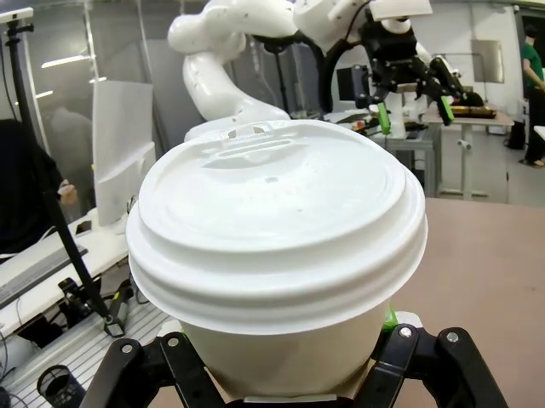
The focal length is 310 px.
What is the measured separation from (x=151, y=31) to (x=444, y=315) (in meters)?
3.660

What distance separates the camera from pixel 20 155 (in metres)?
0.977

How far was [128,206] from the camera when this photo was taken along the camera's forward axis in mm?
858

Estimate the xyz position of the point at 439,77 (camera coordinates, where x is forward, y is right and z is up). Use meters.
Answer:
(0.372, 0.240, 0.191)

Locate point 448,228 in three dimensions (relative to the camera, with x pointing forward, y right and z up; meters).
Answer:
(0.560, 0.356, -0.036)

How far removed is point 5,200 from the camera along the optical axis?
2.994 ft

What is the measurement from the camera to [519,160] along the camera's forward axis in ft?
10.046

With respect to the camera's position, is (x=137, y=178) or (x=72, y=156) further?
(x=72, y=156)

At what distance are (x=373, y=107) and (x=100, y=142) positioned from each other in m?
0.599

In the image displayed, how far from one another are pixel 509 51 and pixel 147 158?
6082mm

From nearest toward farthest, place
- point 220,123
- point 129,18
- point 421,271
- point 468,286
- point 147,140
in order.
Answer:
1. point 468,286
2. point 421,271
3. point 220,123
4. point 147,140
5. point 129,18

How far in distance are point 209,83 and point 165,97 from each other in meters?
2.908

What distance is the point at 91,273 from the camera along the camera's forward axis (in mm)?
725

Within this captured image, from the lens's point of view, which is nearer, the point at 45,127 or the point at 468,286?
the point at 468,286

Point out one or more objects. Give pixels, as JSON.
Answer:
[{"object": "lid", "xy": [278, 229]}]

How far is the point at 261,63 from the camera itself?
437.0 centimetres

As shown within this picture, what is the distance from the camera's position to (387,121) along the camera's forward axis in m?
0.371

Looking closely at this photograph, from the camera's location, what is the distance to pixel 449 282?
0.416m
